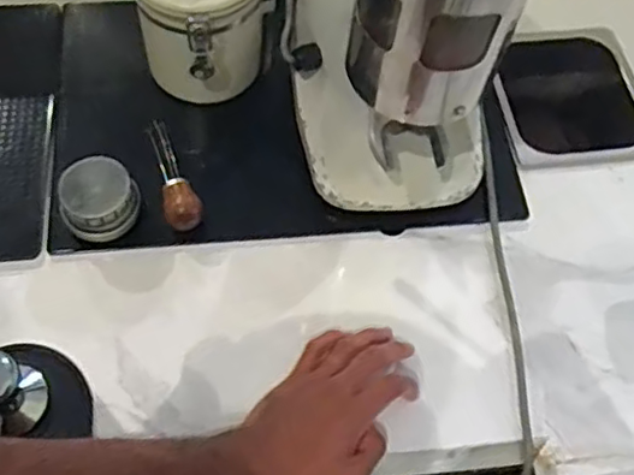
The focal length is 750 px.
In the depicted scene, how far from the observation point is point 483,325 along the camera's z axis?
0.66 meters

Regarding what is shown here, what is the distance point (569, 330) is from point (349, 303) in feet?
0.64

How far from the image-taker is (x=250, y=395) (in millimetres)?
616

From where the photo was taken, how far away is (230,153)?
0.72 meters

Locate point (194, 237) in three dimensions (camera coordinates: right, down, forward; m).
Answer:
(-0.112, -0.001, 0.677)

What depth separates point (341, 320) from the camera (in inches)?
26.00

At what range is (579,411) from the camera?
2.082 feet

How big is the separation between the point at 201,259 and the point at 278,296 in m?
0.08

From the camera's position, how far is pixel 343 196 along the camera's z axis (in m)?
0.68

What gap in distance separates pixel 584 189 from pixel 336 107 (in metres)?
0.26

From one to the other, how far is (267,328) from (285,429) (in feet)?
0.33

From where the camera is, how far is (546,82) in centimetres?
79.1

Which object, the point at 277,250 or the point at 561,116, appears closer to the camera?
the point at 277,250

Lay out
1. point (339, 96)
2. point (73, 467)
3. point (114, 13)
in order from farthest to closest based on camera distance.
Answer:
point (114, 13) → point (339, 96) → point (73, 467)

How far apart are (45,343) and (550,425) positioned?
41.9cm

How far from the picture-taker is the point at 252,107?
2.391 ft

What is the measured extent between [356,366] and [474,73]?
0.809 ft

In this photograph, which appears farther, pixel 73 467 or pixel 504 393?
pixel 504 393

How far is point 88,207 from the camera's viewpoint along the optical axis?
2.042 feet

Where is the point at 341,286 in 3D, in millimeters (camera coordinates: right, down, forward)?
(21, 43, 675)

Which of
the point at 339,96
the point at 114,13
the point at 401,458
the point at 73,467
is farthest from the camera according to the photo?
the point at 114,13

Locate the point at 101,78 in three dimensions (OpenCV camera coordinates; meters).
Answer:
(-0.230, -0.169, 0.777)
